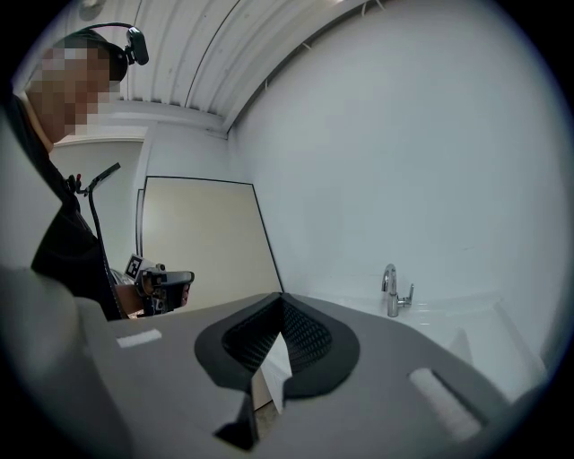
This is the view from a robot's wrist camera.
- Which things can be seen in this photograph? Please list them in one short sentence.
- The view includes a person wearing head-mounted gear, a handheld device, a chrome faucet, a white basin, a beige panel, and parts of a grey and black gripper.
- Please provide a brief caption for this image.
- Wrist-camera view of a person beside a white basin
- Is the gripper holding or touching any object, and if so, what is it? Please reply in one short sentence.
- The gripper does not appear to be holding any object.
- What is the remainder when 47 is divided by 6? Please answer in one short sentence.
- The remainder when 47 is divided by 6 is 5.
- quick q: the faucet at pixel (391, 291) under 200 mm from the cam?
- No
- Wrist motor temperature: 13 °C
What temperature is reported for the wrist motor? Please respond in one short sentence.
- The wrist motor temperature is reported as 13 °C.
